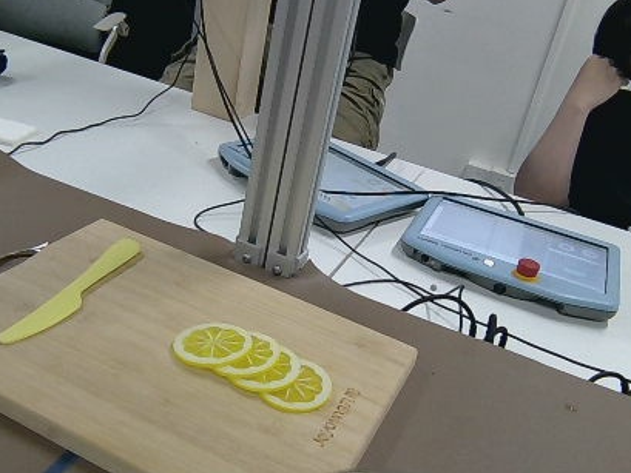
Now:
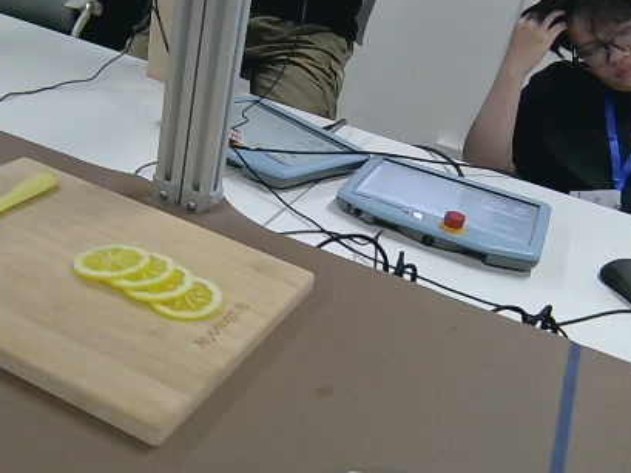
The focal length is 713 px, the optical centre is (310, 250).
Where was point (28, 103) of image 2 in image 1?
[78, 143]
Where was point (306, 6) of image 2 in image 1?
hidden
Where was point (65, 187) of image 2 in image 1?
[148, 253]
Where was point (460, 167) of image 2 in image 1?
[519, 204]
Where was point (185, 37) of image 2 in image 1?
[280, 100]
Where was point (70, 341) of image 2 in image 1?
[186, 444]
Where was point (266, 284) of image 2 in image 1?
[372, 364]
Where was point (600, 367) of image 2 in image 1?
out of view
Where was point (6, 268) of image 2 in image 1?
[106, 356]
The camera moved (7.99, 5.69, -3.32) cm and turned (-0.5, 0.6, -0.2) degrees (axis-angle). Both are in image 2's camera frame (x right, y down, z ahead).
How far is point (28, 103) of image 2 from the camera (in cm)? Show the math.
In image 1: (78, 143)
Lens distortion: small
With the camera's turn undone = (78, 143) rotated by (0.5, -0.6, 0.2) degrees = (70, 135)
Shift in x = 70 − 28 = 42 px
Pixels from centre = 70 − 310 = -240 px
Depth = (focal length × move right − pixels from centre × move ahead) / shift = (713 × 7.99 − (-240) × (-3.32)) / 42 = (5696.87 − 796.8) / 42 = 4900.07 / 42 = 116.7 cm
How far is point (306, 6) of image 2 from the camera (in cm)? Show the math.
In image 1: hidden, so can't triangulate
Depth ≈ 166.7 cm
